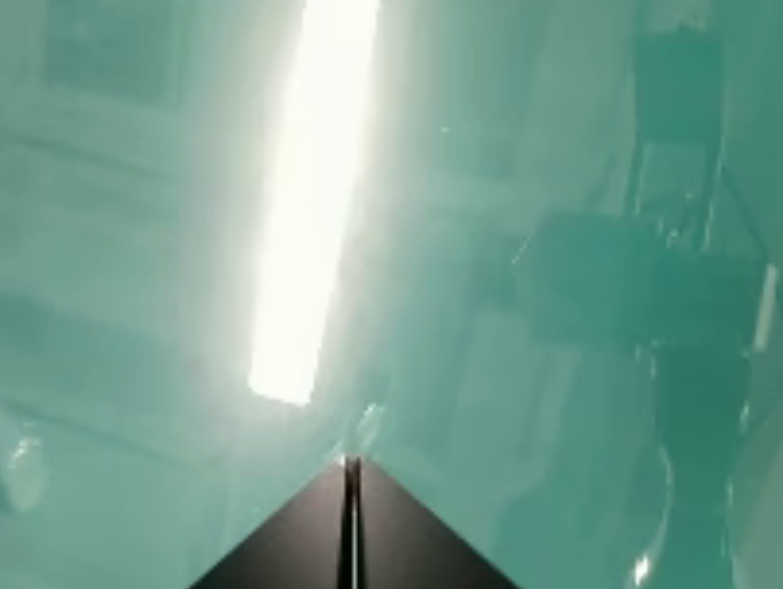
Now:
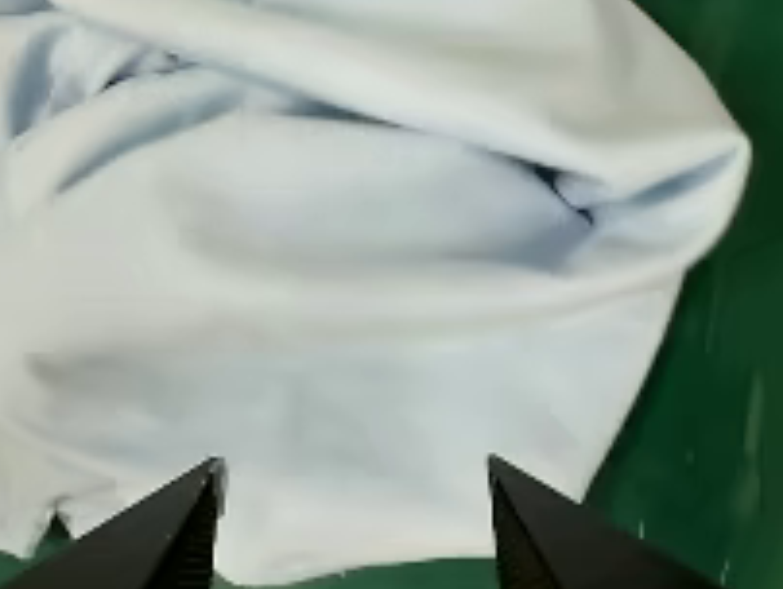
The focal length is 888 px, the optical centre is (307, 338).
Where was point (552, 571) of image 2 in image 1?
on the gripper
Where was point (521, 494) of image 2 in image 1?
on the gripper
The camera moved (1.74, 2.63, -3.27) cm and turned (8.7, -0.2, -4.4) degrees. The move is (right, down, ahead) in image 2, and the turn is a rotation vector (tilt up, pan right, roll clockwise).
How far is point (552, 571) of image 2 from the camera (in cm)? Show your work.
In image 1: it moves with the camera, so can't triangulate
Depth ≈ 12.6 cm
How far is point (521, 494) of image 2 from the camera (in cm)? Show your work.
In image 1: it moves with the camera, so can't triangulate
Depth ≈ 14.5 cm
